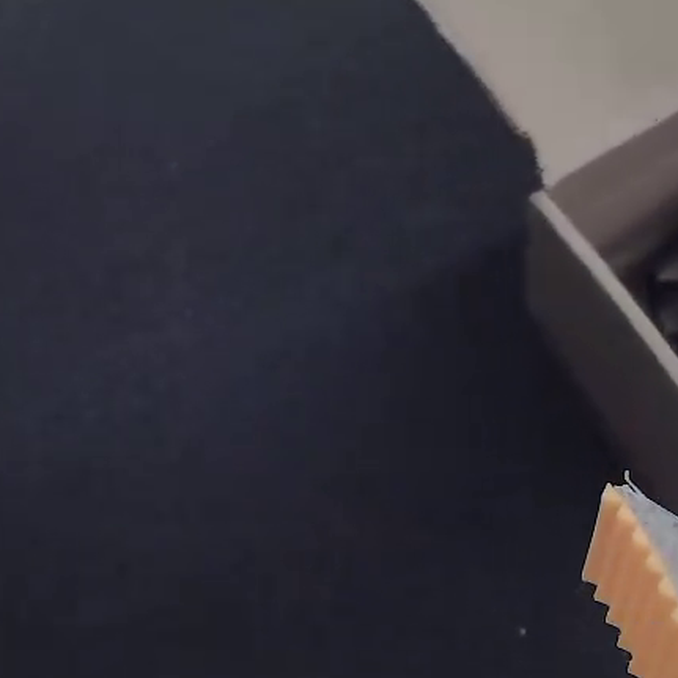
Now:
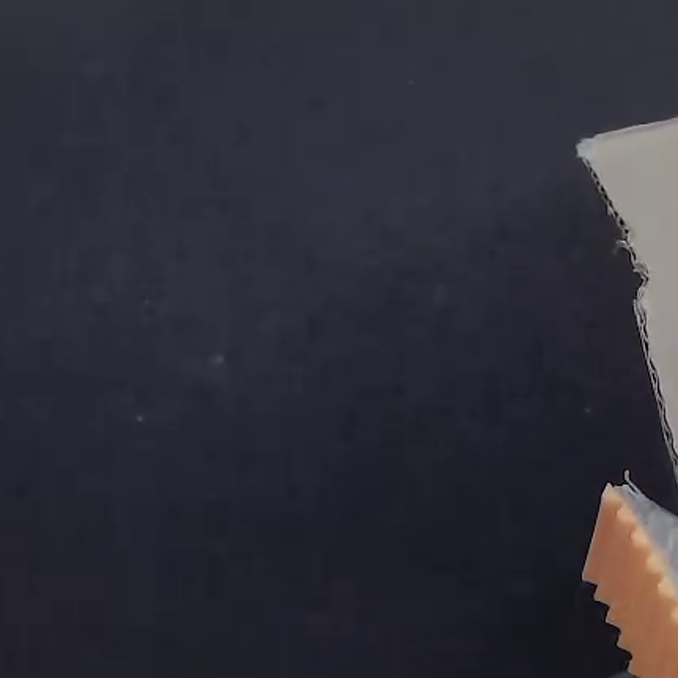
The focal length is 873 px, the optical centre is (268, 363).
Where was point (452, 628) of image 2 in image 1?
[395, 291]
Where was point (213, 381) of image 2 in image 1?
[178, 170]
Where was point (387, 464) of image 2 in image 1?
[318, 191]
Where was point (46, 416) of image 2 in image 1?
[57, 228]
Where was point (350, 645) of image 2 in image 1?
[318, 320]
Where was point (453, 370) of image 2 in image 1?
[355, 121]
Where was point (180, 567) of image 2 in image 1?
[176, 298]
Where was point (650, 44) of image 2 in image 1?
out of view
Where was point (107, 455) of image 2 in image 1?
[108, 239]
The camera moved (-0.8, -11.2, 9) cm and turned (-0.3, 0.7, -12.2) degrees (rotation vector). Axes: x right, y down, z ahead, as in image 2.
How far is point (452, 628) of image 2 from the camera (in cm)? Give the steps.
Same point in image 1: (395, 291)
Lens distortion: too large to triangulate
Depth ≈ 27.9 cm
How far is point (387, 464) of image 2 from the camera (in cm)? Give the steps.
Same point in image 1: (318, 191)
Lens distortion: small
With the camera's turn undone = (318, 191) rotated by (0.3, -0.7, 12.2) degrees = (343, 200)
Disparity in y = 200 − 464 = -264 px
Pixels from centre = 200 − 363 = -163 px
Depth = (focal length × move down − pixels from centre × move ahead) ÷ disparity = (873 × (-11.2) − (-163) × 9) ÷ (-264) = (-9777.6 − (-1467)) ÷ (-264) = -8310.6 ÷ (-264) = 31.5 cm
